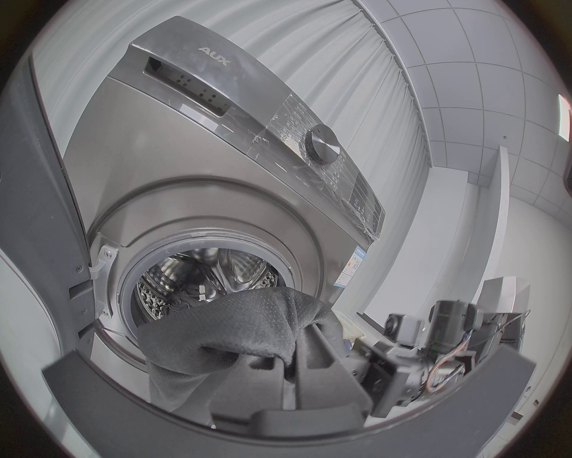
Q: Pick the farther one: pixel x=419, y=201 or pixel x=312, y=142. Return JSON.
A: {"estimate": "pixel x=419, y=201"}
Q: Depth of pixel x=347, y=308 from the viewer in cm? Return JSON.
A: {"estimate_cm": 176.3}
Q: I want to know how far pixel x=354, y=262 is from the camera. Report lengths in cm. Return JSON.
A: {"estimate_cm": 35.9}
